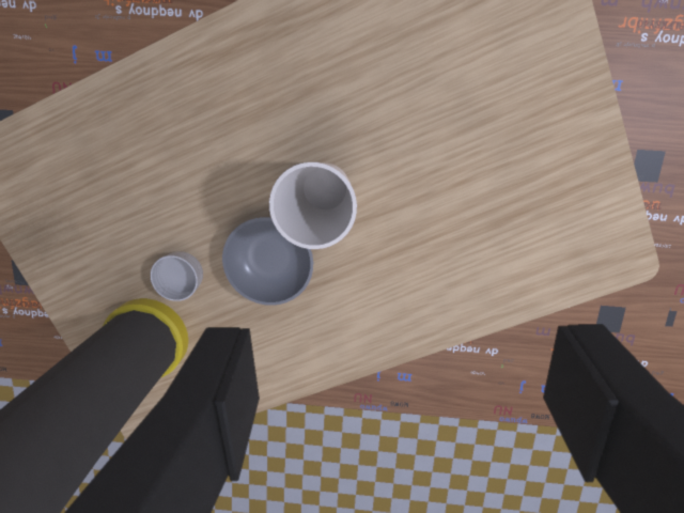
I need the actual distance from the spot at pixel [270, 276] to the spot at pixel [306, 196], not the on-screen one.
~9.3 centimeters
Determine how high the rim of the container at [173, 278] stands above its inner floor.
~1.8 centimeters
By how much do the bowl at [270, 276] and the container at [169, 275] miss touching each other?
~3.1 centimeters
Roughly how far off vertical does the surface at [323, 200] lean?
~90 deg
